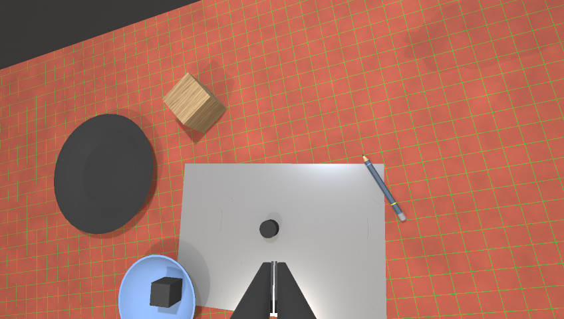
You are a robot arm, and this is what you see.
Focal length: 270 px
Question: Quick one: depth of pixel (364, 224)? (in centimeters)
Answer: 39 centimeters

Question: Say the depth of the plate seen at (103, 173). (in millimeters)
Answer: 511 millimeters

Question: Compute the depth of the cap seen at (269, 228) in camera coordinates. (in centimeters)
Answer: 41 centimeters

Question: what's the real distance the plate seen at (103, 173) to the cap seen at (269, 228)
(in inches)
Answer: 13 inches

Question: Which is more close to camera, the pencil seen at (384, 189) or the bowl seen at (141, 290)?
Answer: the pencil

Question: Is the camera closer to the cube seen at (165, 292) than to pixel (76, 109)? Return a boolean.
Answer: true

